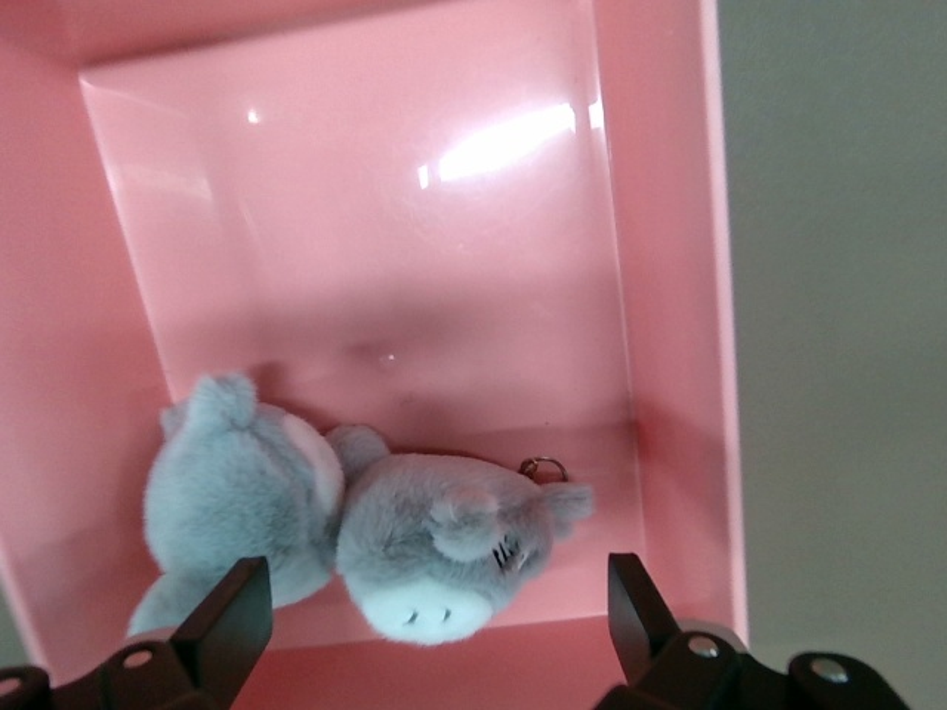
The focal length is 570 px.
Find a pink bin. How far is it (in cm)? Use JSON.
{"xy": [438, 215], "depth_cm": 24.6}
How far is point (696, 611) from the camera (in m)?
0.215
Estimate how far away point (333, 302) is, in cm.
25.8
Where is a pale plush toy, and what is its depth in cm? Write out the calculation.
Pixel: (446, 536)
Edge pixels: (414, 642), (464, 458)
Apparent size = √((464 - 414)² + (642 - 458)²) = 191 px
True size ≈ 7.4 cm
Depth = focal length × true size / apparent size = 570 × 7.4 / 191 = 22.1 cm
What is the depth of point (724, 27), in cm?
22.4
